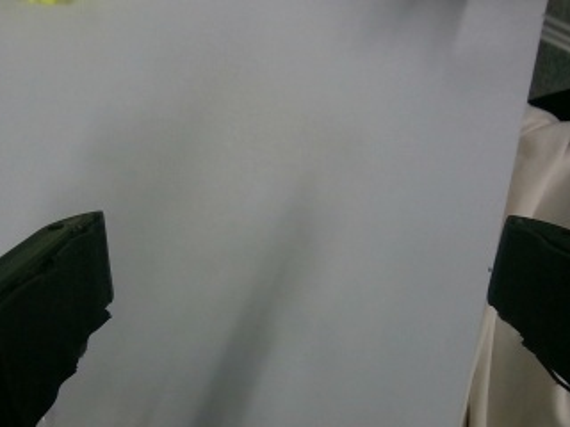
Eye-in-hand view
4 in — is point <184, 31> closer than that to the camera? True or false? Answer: false
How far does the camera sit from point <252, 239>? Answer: Point <252, 239> sits about 8.2 in away.
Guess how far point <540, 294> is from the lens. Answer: That's 3.1 in.
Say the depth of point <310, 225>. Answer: I'd say 8.5 in.
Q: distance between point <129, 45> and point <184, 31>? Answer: Estimated: 1.4 in.
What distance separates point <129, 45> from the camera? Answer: 8.9 in.
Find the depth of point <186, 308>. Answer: Estimated at 7.6 in.
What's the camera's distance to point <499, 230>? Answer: About 9.3 in.
